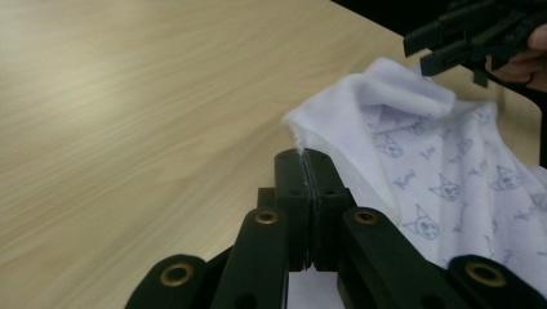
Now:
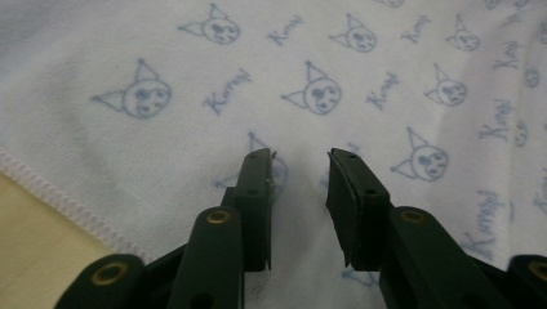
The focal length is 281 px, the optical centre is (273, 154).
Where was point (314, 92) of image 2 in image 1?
hidden
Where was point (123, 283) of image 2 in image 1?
on the gripper
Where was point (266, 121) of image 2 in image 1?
hidden
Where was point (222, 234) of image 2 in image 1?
on the gripper
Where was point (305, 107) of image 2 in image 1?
hidden
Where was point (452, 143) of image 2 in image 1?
hidden
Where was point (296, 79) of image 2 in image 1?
hidden
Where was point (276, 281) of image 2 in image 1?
out of view
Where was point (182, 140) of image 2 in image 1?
hidden
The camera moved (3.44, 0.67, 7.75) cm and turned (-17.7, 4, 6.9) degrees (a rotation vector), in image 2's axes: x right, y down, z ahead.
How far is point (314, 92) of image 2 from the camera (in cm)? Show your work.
In image 1: hidden, so can't triangulate
Estimated depth ≈ 16.5 cm
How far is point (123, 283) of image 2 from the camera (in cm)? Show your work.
In image 1: it moves with the camera, so can't triangulate
Estimated depth ≈ 5.5 cm
